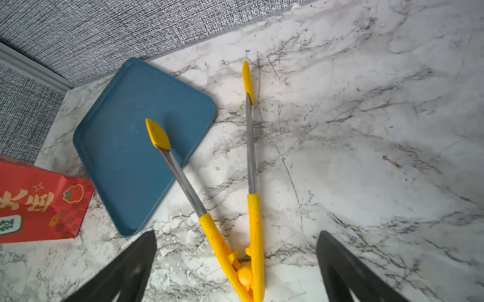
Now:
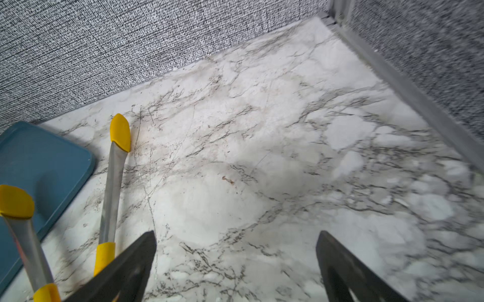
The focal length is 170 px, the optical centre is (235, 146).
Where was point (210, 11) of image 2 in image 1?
out of view
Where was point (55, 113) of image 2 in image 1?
[158, 51]
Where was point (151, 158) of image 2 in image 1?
[279, 116]
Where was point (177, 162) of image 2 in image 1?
[315, 126]
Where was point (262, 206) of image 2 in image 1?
[447, 204]
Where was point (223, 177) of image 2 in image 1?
[384, 157]
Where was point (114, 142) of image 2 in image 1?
[248, 94]
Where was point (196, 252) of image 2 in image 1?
[350, 228]
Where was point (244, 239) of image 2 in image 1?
[418, 233]
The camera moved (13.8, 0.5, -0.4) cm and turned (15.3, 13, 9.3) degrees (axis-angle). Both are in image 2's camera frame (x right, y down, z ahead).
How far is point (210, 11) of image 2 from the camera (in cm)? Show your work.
Match in image 1: out of view, so can't triangulate
Estimated depth ≈ 29.8 cm
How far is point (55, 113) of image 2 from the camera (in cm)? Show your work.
Match in image 1: (158, 51)
Lens distortion: small, but non-square pixels can throw off triangulation
Estimated depth ≈ 42.1 cm
